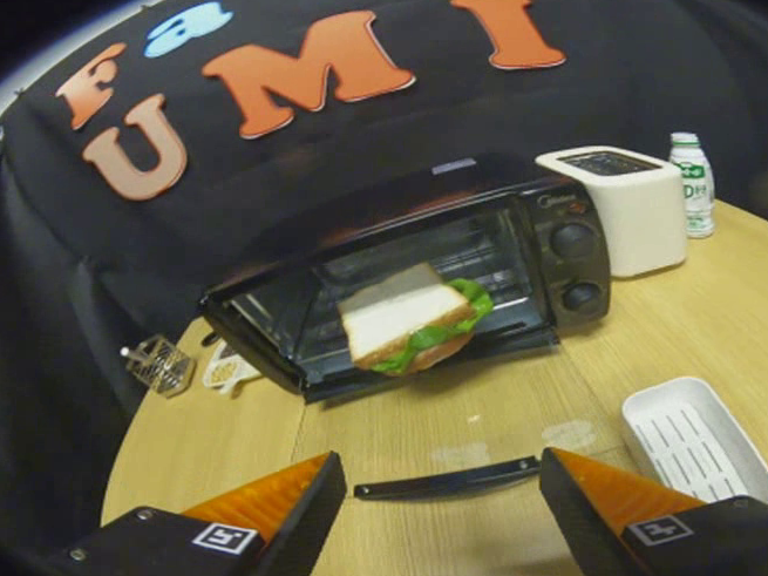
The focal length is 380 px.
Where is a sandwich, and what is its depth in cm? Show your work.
Location: (410, 316)
Edge pixels: (350, 349), (482, 288)
Span in the image = sqrt((482 - 350)^2 + (349 - 288)^2) = 145 px
True span ≈ 12.5 cm
Distance from the camera = focal length * true span / span in the image = 380 * 12.5 / 145 = 32.8 cm
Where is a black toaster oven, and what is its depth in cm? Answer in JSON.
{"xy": [546, 275], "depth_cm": 32.2}
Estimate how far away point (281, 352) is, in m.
0.393
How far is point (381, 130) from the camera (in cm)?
63.8
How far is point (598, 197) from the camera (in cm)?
35.8
